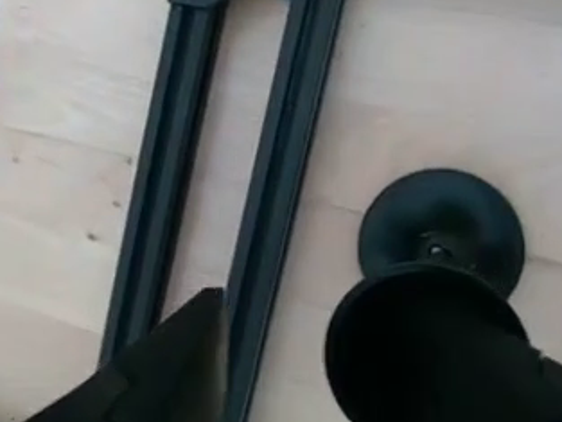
(1) Please report the distance between the lens and the spot at (38,227). I need it in inches. Digits only.
Solution: 11.9
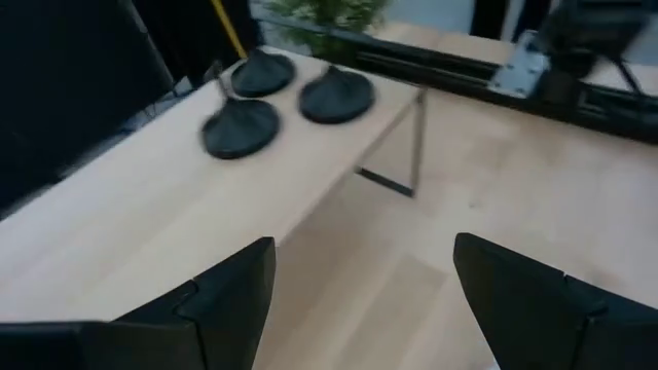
(2) Please report the distance between the lens and the spot at (637,62). I need it in inches. Digits only.
Solution: 18.9
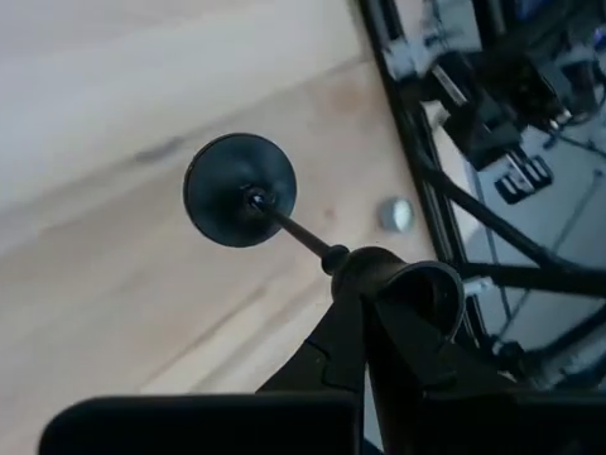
(3) Please report the distance between the lens and the spot at (144,52). I need it in inches. Digits only.
Solution: 11.6
